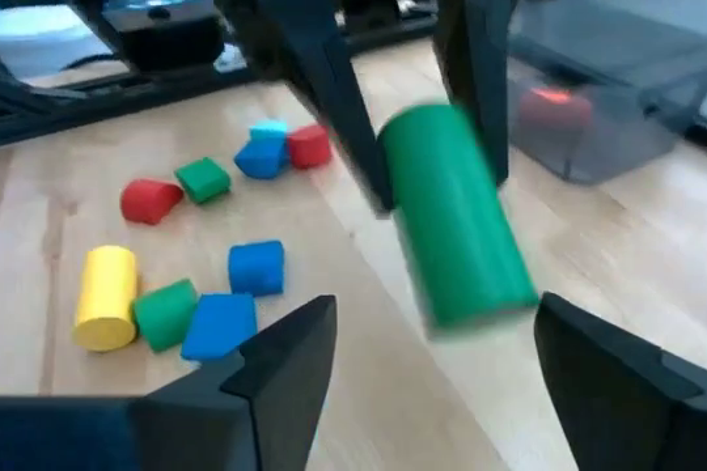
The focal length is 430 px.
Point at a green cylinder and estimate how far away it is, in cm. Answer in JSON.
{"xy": [471, 274], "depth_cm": 10.4}
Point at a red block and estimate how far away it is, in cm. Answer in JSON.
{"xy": [151, 196], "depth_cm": 31.8}
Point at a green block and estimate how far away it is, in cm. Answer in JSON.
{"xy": [163, 308], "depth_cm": 23.8}
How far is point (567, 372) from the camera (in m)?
0.087
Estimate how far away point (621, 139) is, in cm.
30.1
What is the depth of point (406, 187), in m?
0.119
